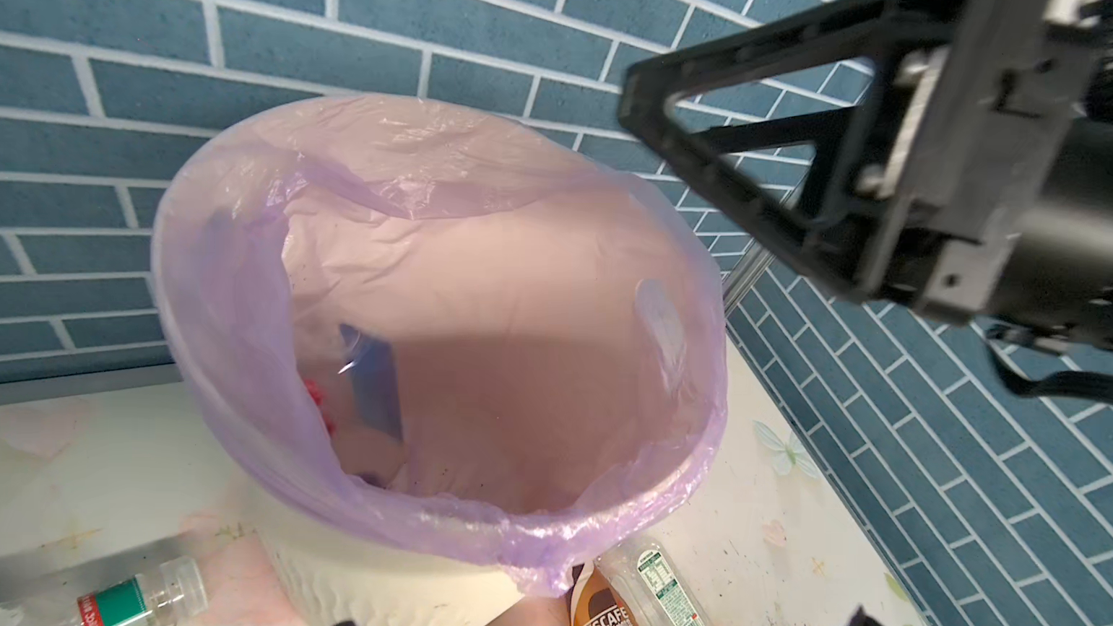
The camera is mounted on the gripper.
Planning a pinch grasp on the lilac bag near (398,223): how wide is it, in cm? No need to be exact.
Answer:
24 centimeters.
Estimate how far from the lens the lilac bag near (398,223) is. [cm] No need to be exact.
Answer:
34 centimeters.
